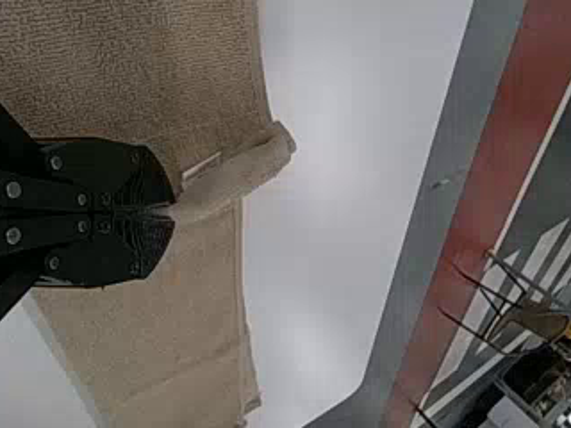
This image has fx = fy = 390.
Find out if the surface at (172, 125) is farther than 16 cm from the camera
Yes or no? Yes.
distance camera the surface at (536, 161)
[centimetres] Estimated at 283.4 cm.
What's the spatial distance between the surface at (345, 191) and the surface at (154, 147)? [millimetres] Around 216 mm.
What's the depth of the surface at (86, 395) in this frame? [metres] Somewhere near 0.367 m.
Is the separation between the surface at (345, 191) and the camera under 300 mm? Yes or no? No.
